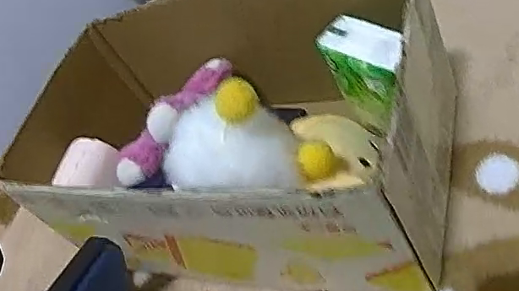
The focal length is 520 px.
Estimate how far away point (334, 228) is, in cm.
20.1
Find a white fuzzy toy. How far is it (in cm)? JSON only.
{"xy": [227, 139], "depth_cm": 19.7}
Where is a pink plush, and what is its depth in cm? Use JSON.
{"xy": [138, 158], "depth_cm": 27.8}
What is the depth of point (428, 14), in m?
0.265
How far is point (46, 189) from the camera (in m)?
0.238
